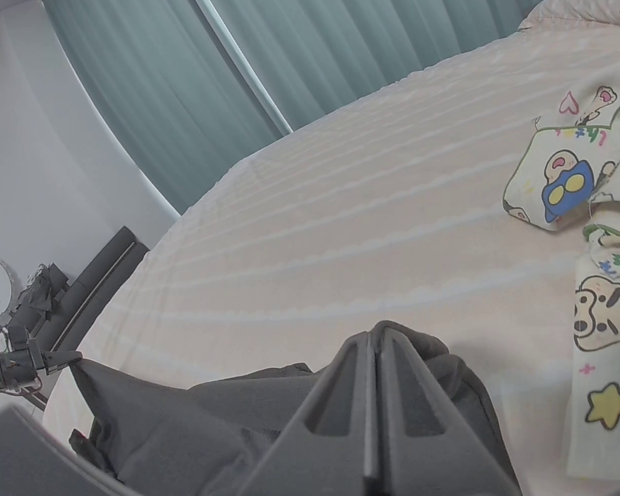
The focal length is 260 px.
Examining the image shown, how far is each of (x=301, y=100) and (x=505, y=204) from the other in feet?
4.719

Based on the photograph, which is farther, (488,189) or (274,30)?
(274,30)

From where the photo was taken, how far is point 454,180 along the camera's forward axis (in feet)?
0.874

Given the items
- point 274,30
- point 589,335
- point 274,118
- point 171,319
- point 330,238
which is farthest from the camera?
point 274,118

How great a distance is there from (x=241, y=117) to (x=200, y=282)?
4.561 feet

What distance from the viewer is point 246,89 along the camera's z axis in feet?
4.607

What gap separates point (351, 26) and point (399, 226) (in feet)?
4.101

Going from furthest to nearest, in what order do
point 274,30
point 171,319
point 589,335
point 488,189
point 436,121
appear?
point 274,30, point 171,319, point 436,121, point 488,189, point 589,335

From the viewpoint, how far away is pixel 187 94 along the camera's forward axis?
5.052 feet

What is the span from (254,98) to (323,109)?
444mm

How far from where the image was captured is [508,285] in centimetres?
15.6

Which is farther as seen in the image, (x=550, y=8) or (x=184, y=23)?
(x=184, y=23)

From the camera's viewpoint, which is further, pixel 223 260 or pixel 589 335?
pixel 223 260

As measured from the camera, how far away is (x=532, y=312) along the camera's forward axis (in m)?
0.133

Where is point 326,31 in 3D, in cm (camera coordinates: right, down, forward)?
(3.6, -105.6, 103.0)

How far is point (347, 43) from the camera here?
41.28 inches

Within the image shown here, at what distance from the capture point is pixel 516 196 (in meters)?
0.161

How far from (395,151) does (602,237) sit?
0.354 m

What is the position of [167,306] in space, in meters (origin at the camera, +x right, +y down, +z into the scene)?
(-0.290, 0.123, 0.523)

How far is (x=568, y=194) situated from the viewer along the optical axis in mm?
119

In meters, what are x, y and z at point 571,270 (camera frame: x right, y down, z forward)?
(0.176, 0.025, 0.126)

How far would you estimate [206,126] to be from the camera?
5.557 feet

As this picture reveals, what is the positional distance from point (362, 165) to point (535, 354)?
0.396 m
